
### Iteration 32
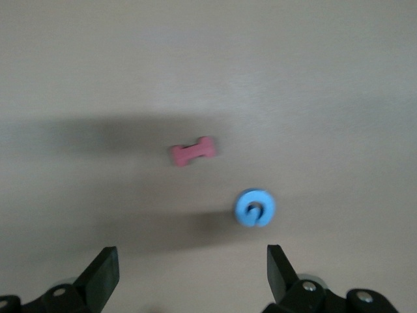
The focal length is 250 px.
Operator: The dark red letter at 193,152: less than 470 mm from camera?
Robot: yes

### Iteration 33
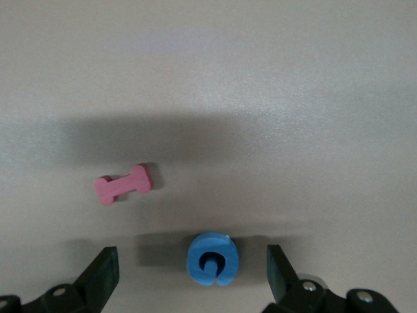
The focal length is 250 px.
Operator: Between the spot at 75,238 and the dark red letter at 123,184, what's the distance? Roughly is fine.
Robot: 50 mm
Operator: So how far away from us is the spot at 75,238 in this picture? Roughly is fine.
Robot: 156 mm

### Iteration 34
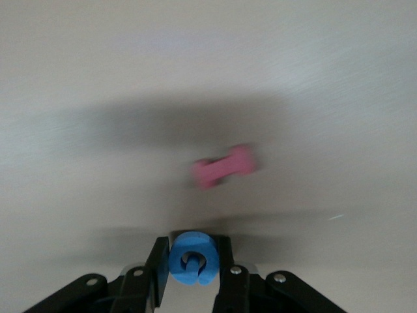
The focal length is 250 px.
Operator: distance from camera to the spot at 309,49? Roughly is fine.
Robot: 133 mm
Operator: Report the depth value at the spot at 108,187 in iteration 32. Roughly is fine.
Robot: 204 mm
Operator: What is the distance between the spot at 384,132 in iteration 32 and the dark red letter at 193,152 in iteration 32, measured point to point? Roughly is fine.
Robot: 168 mm
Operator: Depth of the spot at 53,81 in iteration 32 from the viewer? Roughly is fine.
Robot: 190 mm
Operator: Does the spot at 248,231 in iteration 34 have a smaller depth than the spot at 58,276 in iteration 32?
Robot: yes
